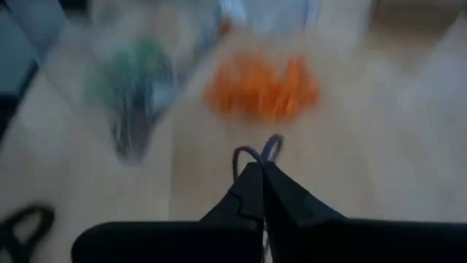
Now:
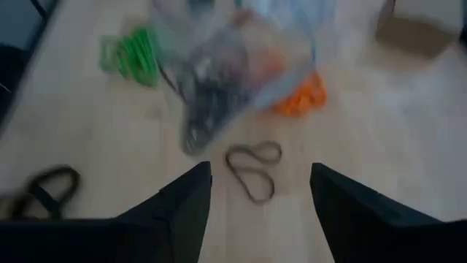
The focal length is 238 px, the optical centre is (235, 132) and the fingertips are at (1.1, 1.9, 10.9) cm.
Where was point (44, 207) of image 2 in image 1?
[9, 254]
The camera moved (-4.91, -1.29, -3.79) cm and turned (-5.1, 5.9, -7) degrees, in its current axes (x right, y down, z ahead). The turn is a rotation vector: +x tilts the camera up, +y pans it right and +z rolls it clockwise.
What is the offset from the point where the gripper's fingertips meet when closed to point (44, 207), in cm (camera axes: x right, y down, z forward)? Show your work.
Match in image 1: (9, 254)
Lens distortion: small
Corrected for the turn = (9, 254) rotated by (5.1, -5.9, 7) degrees = (-46, 209)
Disparity in x = -46 - 44 = -90 px
Pixels from centre = -46 - 235 = -281 px
Depth = (focal length × move right - pixels from centre × move ahead) / disparity = (238 × (-4.91) - (-281) × (-3.79)) / (-90) = (-1168.58 - 1064.99) / (-90) = -2233.57 / (-90) = 24.8 cm
Right of the camera ≈ -20.2 cm
Down from the camera ≈ 7.9 cm
Offset = (right, down, depth) - fingertips = (-20.2, 7.9, 24.8) - (1.1, 1.9, 10.9) = (-21.3, 6.0, 13.9) cm
Between the fingers? no
